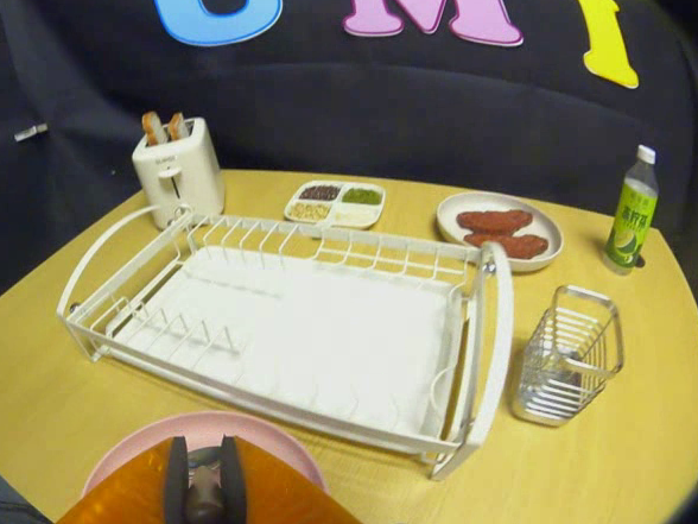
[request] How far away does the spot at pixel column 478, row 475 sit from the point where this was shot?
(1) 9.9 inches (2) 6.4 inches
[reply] (1)
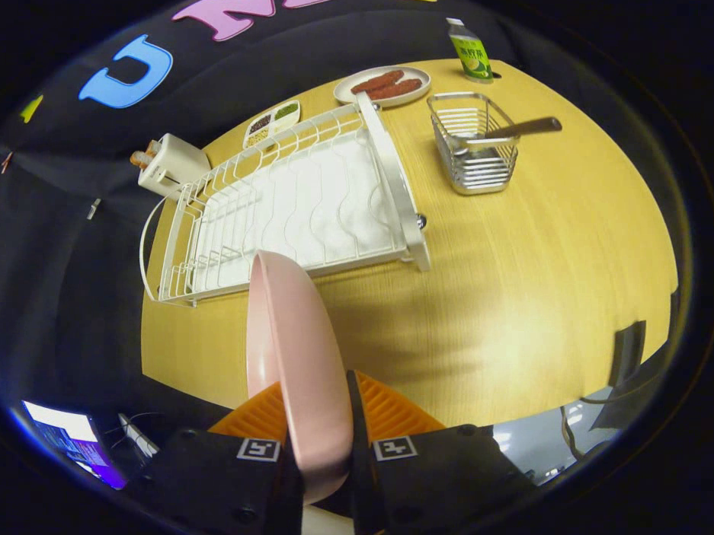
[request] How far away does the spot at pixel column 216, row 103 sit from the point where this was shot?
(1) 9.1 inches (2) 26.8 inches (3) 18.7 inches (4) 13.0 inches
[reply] (3)
